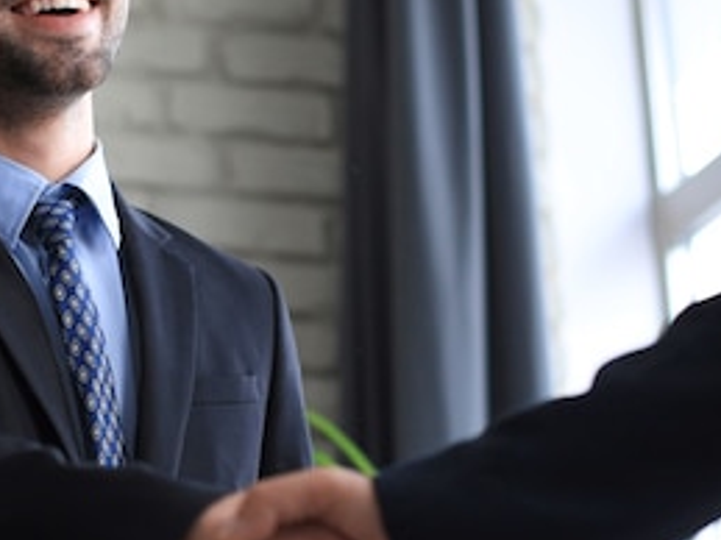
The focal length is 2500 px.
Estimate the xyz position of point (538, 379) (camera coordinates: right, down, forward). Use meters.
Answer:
(0.26, 0.16, 3.71)

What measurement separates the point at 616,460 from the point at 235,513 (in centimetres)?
30

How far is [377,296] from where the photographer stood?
12.8ft

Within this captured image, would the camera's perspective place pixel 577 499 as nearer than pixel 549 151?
Yes

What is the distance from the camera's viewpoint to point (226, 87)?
426 cm

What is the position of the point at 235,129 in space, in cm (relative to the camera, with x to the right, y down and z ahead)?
(-21, -24, 424)

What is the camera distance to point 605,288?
404 centimetres

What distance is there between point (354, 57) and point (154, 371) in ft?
7.44

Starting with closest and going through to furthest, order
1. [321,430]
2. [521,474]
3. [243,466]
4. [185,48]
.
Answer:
[521,474] < [243,466] < [321,430] < [185,48]

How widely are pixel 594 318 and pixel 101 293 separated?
2098mm

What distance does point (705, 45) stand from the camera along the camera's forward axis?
13.4ft

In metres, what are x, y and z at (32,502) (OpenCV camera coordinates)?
(-0.21, 0.15, 1.61)

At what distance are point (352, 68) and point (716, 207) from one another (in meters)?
0.66

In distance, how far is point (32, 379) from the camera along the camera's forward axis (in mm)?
1863

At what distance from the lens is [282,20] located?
14.2 ft

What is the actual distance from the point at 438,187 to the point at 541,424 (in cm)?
227

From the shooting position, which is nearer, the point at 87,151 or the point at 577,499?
the point at 577,499

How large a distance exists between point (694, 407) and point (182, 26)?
2.84 m

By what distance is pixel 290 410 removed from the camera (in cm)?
209

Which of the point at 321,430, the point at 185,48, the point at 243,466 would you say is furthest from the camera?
the point at 185,48

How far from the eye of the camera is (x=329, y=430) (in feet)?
11.4

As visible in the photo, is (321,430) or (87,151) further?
(321,430)

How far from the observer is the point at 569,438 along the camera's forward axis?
1505mm
